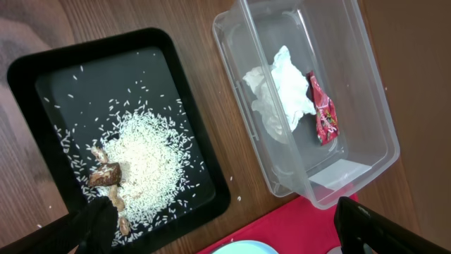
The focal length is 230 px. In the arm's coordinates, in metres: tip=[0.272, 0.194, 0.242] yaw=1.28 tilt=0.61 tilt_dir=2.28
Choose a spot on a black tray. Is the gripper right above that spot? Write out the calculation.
Black tray: pixel (124, 59)
Where the gripper would land: (163, 157)
Gap right in the picture ≈ -0.058 m
Gap up in the picture ≈ 0.138 m
Picture right, in the arm's axes = (cos(yaw), sin(yaw)) = (cos(1.28), sin(1.28)) = (0.287, 0.958)
Picture up, in the arm's axes = (-sin(yaw), cos(yaw)) = (-0.958, 0.287)
Move = gap right * picture right + gap up * picture up = -0.058 * (0.287, 0.958) + 0.138 * (-0.958, 0.287) = (-0.149, -0.016) m
Goal = tip + move = (0.272, 0.194) + (-0.149, -0.016) = (0.123, 0.178) m
Length of the move = sqrt((-0.149)^2 + (-0.016)^2) = 0.150 m
Lined up (within 0.02 m)? 0.150 >= 0.02, so no
